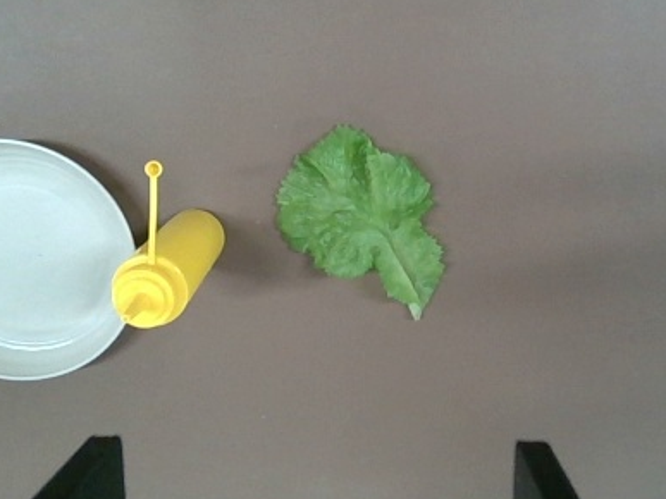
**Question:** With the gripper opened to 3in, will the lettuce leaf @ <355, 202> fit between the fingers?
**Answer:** No

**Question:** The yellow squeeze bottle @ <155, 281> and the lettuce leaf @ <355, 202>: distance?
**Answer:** Best guess: 18.6cm.

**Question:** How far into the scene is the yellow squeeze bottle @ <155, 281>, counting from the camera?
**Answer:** Roughly 40.0cm from the viewpoint.

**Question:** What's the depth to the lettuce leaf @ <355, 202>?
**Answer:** It's about 53.6cm away.

